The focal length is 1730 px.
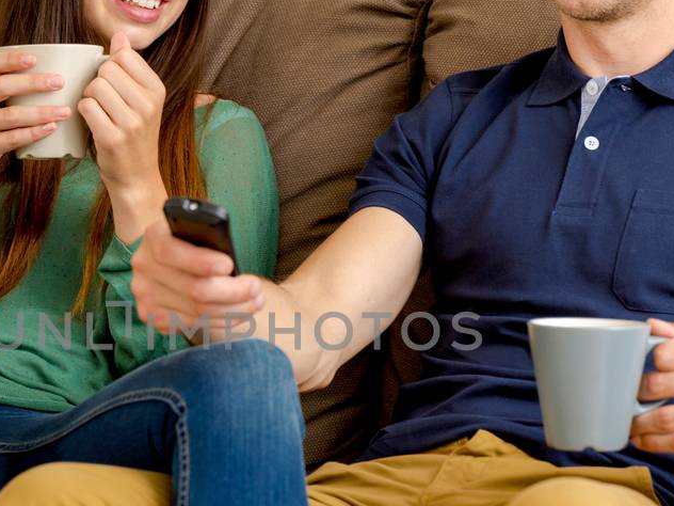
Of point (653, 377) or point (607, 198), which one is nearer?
point (653, 377)

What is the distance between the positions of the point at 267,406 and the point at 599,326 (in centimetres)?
27

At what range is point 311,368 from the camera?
1.66 metres

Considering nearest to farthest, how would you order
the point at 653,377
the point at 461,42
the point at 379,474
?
the point at 653,377
the point at 379,474
the point at 461,42

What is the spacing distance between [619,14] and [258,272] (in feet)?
1.44

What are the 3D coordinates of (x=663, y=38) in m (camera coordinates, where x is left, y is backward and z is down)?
(-0.32, -1.75, -0.21)

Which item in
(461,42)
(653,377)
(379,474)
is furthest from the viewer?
(461,42)

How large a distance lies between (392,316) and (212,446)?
0.52m

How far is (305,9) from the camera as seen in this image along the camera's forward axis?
6.47 feet

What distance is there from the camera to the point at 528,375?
63.9 inches

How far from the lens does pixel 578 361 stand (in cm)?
119

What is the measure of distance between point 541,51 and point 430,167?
0.18 metres

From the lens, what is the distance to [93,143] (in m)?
1.56

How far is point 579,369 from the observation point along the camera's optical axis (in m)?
1.20

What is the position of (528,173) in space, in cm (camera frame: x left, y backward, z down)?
(-19, -172, -8)

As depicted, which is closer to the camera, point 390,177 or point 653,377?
point 653,377

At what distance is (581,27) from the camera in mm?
1764

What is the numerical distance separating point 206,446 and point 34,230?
53cm

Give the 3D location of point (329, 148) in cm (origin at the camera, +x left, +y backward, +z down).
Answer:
(1, -190, -11)

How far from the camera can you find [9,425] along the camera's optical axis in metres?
1.57

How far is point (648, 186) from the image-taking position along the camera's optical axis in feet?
5.44

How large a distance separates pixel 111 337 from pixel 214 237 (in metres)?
0.42
